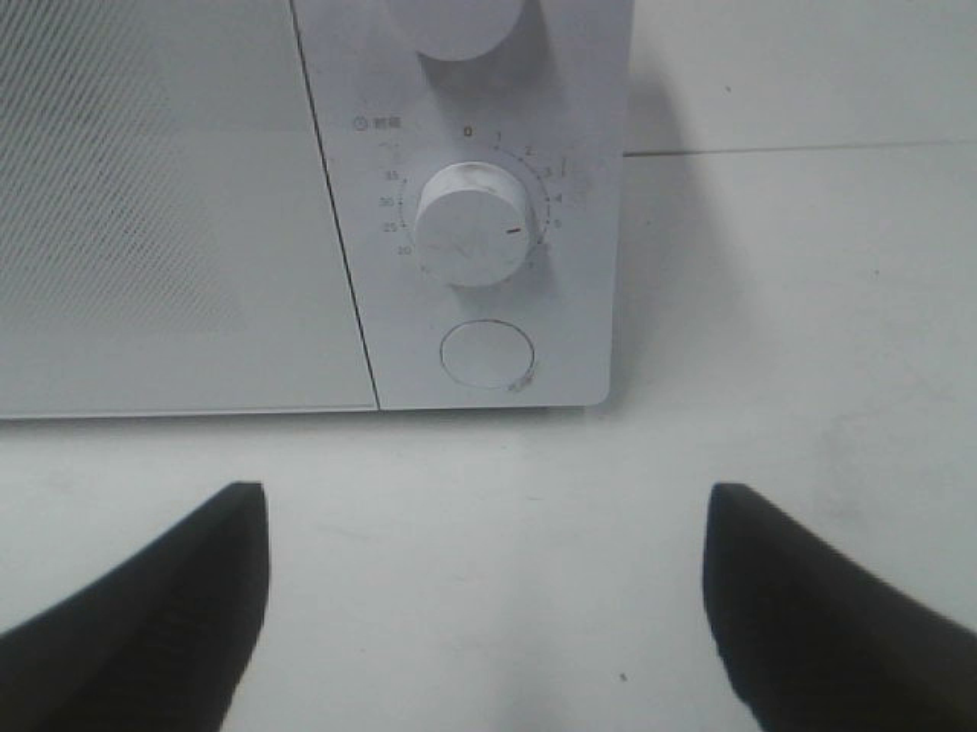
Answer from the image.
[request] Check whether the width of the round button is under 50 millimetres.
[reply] yep
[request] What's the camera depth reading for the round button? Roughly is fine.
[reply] It's 288 millimetres away.
